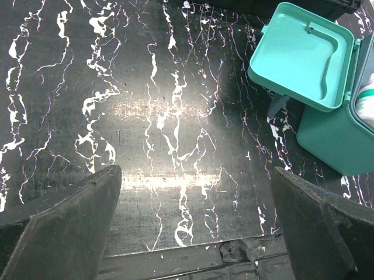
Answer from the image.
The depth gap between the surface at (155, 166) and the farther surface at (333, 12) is 178 millimetres.
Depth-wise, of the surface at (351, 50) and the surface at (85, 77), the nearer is the surface at (85, 77).
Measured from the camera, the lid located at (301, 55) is 452 millimetres away.
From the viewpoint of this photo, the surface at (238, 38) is 525 millimetres away.
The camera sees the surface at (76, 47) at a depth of 393 millimetres.
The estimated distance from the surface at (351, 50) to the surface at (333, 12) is 160 millimetres.
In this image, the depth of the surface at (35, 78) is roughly 356 millimetres.
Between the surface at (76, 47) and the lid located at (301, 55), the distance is 383 millimetres.
